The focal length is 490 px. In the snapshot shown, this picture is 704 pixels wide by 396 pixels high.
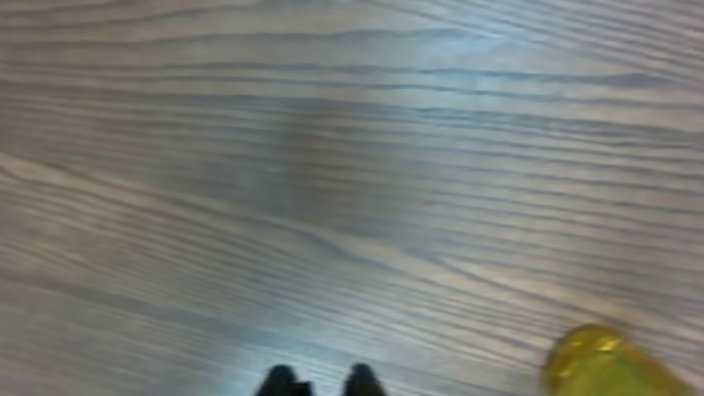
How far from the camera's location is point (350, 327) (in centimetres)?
29.1

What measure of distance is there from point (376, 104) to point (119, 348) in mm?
217

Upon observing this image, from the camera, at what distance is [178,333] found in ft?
0.957

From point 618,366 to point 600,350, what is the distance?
0.062ft

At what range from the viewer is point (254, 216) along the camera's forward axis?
0.277 metres

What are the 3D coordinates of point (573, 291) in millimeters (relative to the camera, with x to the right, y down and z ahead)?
(125, 53, 287)

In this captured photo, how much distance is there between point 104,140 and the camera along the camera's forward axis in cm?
26.8

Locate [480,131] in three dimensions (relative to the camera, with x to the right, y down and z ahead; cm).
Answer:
(6.7, -3.5, 26.9)

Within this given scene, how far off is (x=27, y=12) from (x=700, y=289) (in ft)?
1.317

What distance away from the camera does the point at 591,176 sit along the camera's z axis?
0.274m

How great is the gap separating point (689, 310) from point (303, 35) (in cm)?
26.4

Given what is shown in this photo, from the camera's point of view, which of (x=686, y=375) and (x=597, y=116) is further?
(x=686, y=375)

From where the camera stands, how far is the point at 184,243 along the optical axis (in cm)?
28.0

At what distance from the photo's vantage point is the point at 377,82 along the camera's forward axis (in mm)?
264

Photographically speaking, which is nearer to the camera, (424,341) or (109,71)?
(109,71)

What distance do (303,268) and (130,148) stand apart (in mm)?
121

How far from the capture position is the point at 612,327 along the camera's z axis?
291 millimetres

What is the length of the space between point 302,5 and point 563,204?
0.176 meters

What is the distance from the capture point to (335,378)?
29.8cm

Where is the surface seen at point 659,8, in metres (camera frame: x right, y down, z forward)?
(0.151, -0.093, 0.258)

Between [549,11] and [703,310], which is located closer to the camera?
[549,11]
